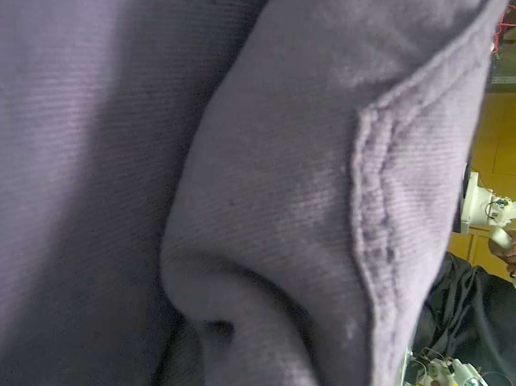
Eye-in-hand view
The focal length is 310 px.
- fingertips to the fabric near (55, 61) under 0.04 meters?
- No.
